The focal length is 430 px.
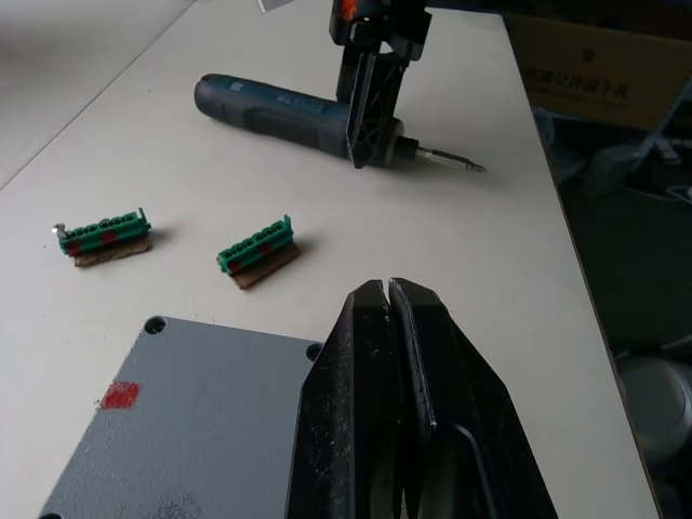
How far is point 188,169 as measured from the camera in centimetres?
31.2

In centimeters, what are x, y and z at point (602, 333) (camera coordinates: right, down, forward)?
(14.4, 4.2, 23.5)

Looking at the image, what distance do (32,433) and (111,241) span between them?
0.360 feet

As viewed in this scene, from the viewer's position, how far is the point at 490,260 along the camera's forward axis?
0.267 metres

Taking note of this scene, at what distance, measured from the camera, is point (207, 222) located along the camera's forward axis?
0.913 feet

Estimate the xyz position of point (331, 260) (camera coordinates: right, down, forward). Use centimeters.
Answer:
(-0.9, 0.1, 26.3)

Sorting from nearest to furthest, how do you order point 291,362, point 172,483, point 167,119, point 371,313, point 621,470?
point 371,313
point 172,483
point 291,362
point 621,470
point 167,119

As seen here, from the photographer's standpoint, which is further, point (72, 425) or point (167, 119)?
point (167, 119)

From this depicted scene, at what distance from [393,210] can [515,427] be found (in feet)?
0.788

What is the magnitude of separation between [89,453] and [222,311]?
11.1 cm

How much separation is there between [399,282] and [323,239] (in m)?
0.188

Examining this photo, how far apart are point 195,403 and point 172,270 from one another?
0.422ft

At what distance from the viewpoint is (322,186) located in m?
0.306

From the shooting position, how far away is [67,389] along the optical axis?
7.94 inches

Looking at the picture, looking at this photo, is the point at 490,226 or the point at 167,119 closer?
the point at 490,226

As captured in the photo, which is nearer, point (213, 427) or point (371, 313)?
point (371, 313)

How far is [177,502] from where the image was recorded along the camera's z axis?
0.123m

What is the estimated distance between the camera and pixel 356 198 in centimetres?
29.9

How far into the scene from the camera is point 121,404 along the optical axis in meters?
0.140

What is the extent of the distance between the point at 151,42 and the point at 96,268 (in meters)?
0.307

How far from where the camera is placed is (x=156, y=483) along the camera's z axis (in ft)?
0.412

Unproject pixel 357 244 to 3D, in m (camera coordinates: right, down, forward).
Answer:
(0.007, -0.009, 0.271)

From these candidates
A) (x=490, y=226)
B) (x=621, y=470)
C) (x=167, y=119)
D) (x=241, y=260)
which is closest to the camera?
(x=621, y=470)
